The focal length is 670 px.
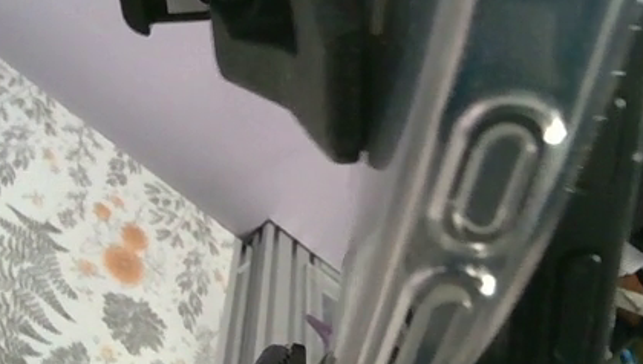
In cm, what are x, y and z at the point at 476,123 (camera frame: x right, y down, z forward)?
(1.2, -0.4, 4.9)

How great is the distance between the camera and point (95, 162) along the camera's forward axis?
2.144 feet

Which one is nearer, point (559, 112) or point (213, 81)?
point (559, 112)

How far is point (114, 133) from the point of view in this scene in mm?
751

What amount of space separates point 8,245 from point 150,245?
148 millimetres

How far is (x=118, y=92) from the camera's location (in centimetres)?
72.7

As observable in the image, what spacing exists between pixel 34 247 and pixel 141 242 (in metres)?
0.116

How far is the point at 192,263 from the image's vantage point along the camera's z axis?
0.666m

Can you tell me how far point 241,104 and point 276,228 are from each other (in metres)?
0.172

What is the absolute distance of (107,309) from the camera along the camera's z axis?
21.44 inches

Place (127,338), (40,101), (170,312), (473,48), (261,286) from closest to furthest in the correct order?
(473,48) < (127,338) < (170,312) < (40,101) < (261,286)

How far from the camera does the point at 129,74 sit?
71.7cm

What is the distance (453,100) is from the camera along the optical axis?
4.9 centimetres

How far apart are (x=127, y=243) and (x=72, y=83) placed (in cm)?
21.8

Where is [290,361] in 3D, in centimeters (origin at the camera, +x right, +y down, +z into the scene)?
(-0.4, 2.3, 8.6)

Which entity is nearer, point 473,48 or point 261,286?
point 473,48

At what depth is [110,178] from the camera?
65.4 cm

